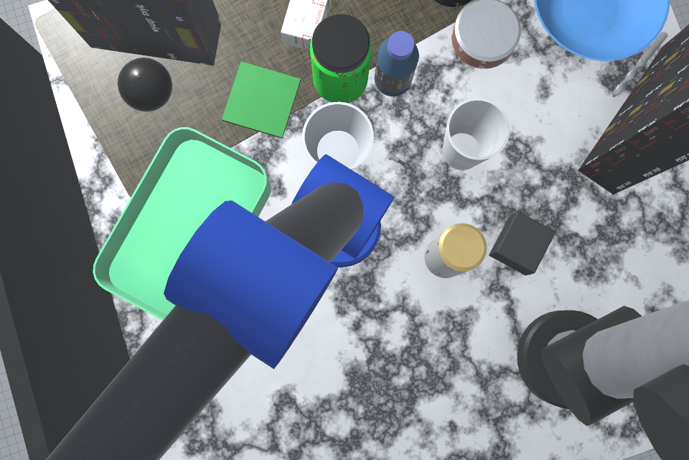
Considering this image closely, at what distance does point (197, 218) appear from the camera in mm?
897

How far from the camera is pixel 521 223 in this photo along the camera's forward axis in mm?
861

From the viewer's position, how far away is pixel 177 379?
0.436 metres

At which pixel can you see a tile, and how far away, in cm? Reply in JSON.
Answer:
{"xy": [261, 100], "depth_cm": 91.4}

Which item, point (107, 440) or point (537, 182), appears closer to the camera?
point (107, 440)

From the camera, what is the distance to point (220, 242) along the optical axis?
423 millimetres

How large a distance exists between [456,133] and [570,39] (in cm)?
19.9

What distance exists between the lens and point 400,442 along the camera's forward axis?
871 mm

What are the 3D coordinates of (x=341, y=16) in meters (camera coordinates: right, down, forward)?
(-0.004, -0.242, 0.803)

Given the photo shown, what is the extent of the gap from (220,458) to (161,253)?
0.264 metres

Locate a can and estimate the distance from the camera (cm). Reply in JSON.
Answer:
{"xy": [456, 251], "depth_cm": 76.6}

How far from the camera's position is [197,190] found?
902 mm

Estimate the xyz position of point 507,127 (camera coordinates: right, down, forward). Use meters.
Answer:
(0.188, -0.118, 0.811)

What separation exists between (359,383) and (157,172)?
0.365 meters

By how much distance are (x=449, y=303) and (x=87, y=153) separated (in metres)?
0.504

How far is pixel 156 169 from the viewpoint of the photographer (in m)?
0.878

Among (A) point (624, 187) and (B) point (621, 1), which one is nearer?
(A) point (624, 187)

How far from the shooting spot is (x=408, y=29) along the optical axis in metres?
0.935

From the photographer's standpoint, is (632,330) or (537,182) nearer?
(632,330)
